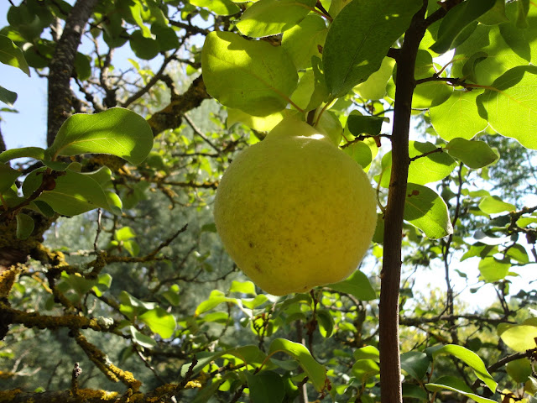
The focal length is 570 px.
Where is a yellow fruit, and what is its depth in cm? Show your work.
Location: (294, 211)
Edges: (284, 120), (304, 291)
Apparent size = √((304 - 284)² + (291 - 120)²) = 172 px
Real size ≈ 9.3 cm
Depth = focal length × real size / apparent size = 570 × 9.3 / 172 = 30.8 cm
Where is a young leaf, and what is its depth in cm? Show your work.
Location: (105, 135)
Edges: (55, 137), (152, 134)
Apparent size = √((152 - 55)² + (137 - 134)²) = 97 px
Real size ≈ 6.1 cm
Depth = focal length × real size / apparent size = 570 × 6.1 / 97 = 35.8 cm
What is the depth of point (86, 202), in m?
0.39
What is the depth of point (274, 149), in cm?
31.5
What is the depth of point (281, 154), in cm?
31.0
